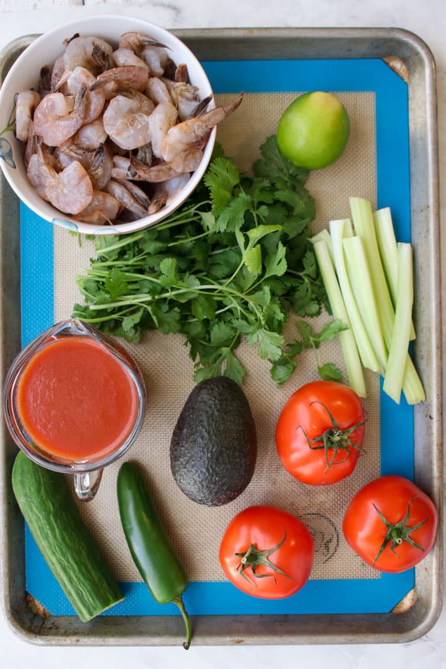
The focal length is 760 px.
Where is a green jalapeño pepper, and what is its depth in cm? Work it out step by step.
Pixel: (150, 542)
Endpoints: (121, 466), (189, 644)
Apparent size = sqrt((189 - 121)**2 + (644 - 466)**2) = 191 px
Physical size ~ 13.9 cm
Depth = focal length * physical size / apparent size = 760 * 13.9 / 191 = 55.3 cm
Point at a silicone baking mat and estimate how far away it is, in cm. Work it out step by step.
Pixel: (173, 368)
Endpoints: (197, 613), (310, 64)
Apparent size = sqrt((310 - 197)**2 + (613 - 64)**2) = 561 px
Physical size ~ 42.5 cm
Depth = focal length * physical size / apparent size = 760 * 42.5 / 561 = 57.6 cm
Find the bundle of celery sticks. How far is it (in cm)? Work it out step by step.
Pixel: (371, 298)
Endpoints: (352, 197), (394, 400)
Apparent size = sqrt((394 - 352)**2 + (400 - 197)**2) = 207 px
Physical size ~ 15.5 cm
Depth = focal length * physical size / apparent size = 760 * 15.5 / 207 = 56.9 cm
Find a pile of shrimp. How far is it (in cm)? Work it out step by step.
Pixel: (114, 128)
Endpoints: (27, 168), (242, 94)
Apparent size = sqrt((242 - 27)**2 + (168 - 94)**2) = 227 px
Physical size ~ 14.8 cm
Depth = focal length * physical size / apparent size = 760 * 14.8 / 227 = 49.6 cm
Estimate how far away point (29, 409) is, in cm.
51.1
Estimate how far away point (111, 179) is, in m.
0.504
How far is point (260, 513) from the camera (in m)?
0.550
